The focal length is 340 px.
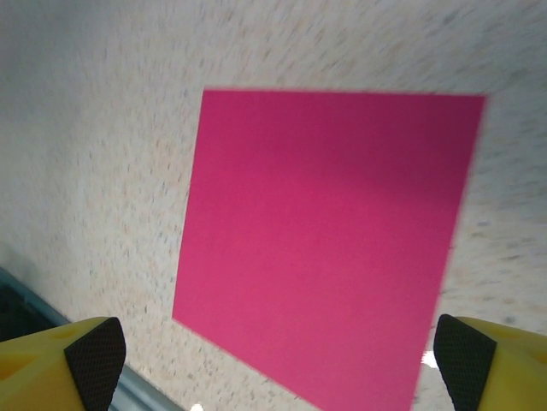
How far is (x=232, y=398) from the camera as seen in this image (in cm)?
24.4

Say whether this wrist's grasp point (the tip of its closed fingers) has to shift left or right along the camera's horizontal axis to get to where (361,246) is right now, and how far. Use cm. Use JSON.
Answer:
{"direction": "right", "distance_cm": 4.8}

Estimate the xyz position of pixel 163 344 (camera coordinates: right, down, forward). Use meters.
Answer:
(-0.096, 0.117, 0.288)

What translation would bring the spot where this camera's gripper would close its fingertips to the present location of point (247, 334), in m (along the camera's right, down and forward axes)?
(-0.021, 0.054, 0.142)

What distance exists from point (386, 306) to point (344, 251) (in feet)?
0.122

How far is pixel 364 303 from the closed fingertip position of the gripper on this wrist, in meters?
0.108

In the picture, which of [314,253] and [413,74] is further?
[314,253]

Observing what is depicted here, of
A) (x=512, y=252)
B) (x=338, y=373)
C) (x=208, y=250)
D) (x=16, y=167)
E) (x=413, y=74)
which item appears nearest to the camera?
(x=512, y=252)

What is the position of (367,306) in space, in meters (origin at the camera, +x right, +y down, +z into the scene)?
(0.052, 0.054, 0.186)

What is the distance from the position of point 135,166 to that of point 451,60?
26.3 cm

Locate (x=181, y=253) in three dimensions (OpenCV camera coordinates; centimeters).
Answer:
(-7.6, 3.6, 27.3)

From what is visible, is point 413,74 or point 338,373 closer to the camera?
point 413,74

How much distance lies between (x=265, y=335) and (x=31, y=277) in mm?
392

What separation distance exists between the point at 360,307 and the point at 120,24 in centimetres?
33.3

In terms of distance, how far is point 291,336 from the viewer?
0.704 feet

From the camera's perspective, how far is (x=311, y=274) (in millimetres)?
206

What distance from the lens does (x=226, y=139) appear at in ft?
0.801

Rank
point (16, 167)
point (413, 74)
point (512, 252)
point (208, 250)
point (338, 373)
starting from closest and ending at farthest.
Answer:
point (512, 252) → point (413, 74) → point (338, 373) → point (208, 250) → point (16, 167)

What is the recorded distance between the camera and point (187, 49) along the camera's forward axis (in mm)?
267

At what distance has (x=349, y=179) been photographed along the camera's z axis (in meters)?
0.191

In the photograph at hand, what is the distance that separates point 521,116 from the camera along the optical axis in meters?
0.146

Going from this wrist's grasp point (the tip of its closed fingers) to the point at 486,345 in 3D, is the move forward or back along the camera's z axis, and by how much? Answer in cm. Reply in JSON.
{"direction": "back", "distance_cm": 2.1}

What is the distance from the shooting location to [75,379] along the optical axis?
0.073 metres

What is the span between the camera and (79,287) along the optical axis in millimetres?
373

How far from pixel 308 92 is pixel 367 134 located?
0.156 ft

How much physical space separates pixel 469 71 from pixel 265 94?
120 mm

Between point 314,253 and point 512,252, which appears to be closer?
point 512,252
